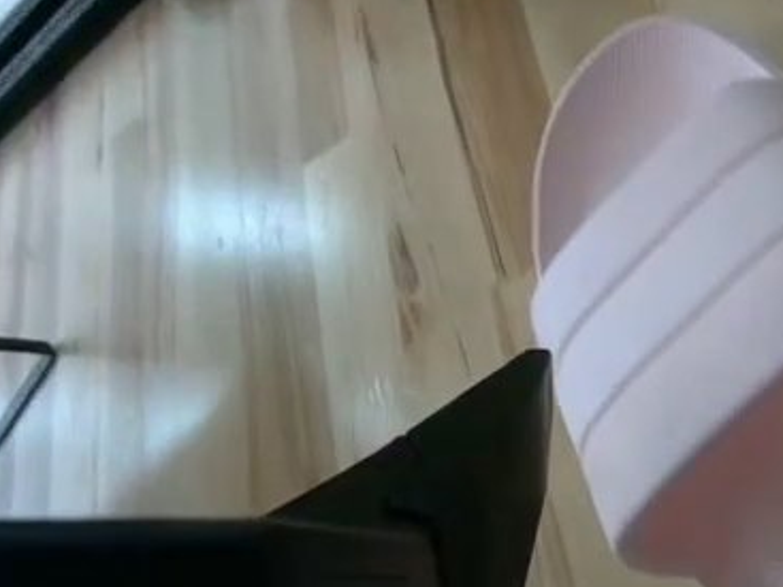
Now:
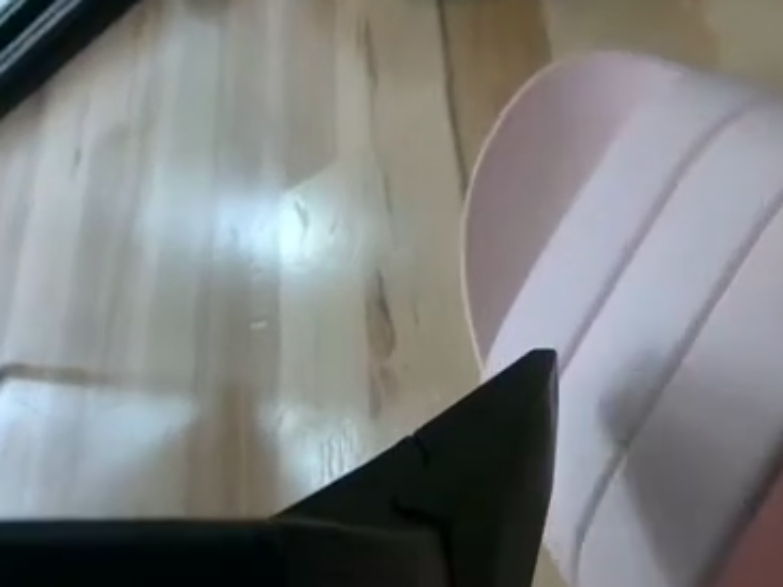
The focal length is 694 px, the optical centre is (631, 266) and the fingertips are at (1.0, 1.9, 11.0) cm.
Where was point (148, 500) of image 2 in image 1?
[214, 456]
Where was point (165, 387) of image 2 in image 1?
[215, 355]
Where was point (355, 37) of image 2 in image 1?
[353, 26]
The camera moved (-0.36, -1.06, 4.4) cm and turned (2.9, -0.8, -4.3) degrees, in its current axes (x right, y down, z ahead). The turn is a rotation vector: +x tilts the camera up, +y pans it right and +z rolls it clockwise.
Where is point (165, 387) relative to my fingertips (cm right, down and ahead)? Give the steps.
In image 1: (215, 355)
Lens distortion: small
Corrected for the turn = (215, 355) rotated by (-2.9, 0.8, 4.3) degrees = (219, 359)
Disparity in x = 219 - 165 = 54 px
Pixels from centre = 219 - 631 = -412 px
Depth = (focal length * move right - pixels from centre * move ahead) / disparity = (694 * (-0.36) - (-412) * 4.4) / 54 = (-249.84 - (-1812.8)) / 54 = 1562.96 / 54 = 28.9 cm
Right of the camera ~ -19.7 cm
Down from the camera ~ 5.1 cm
From the fingertips = (right, down, depth) - fingertips = (-19.7, 5.1, 28.9) - (1.0, 1.9, 11.0) = (-20.7, 3.2, 17.9) cm
Would the fingertips close on that exact spot? no
